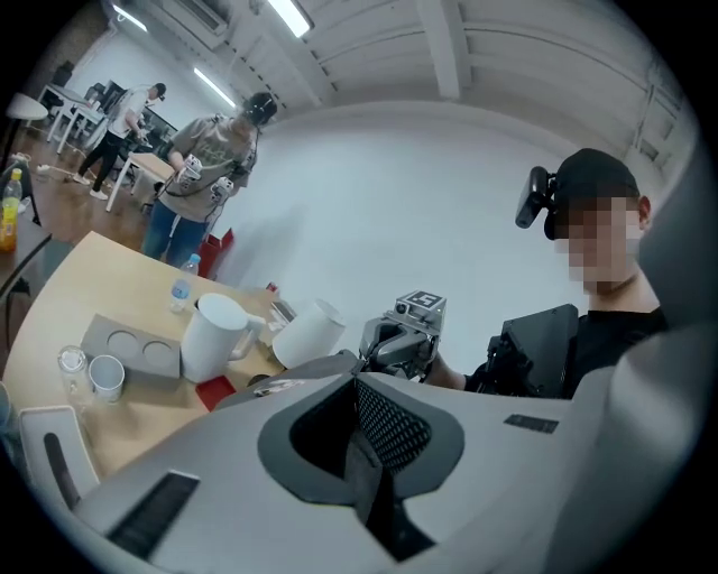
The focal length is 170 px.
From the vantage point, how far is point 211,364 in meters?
0.35

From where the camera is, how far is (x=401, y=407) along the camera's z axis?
0.206 ft

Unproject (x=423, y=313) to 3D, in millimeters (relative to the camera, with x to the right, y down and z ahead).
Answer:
(111, 49, 263)

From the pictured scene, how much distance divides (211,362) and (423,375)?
0.52 metres

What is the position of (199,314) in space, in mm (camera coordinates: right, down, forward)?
(-365, 72, 308)

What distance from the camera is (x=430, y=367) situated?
0.27 m

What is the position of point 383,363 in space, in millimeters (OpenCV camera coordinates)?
(33, 98, 193)

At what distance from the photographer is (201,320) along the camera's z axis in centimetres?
31.0

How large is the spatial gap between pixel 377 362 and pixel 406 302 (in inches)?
5.22

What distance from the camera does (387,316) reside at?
0.943 feet

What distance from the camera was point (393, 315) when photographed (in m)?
0.28

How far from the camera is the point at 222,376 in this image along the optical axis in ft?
1.36

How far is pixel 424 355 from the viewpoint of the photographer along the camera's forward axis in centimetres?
24.5

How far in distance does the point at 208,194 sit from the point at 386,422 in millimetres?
1317

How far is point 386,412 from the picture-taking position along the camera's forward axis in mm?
71
